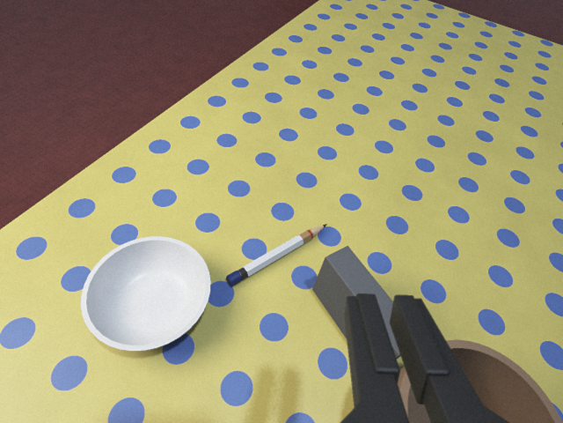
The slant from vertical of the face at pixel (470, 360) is 3°.
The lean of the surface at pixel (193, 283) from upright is 42°.
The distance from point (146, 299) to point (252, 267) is 8 centimeters.
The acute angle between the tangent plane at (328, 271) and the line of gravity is 0°.
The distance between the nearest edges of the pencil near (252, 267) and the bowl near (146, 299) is 2 centimeters.
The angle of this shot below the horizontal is 52°.
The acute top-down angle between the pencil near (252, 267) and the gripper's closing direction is 39°.
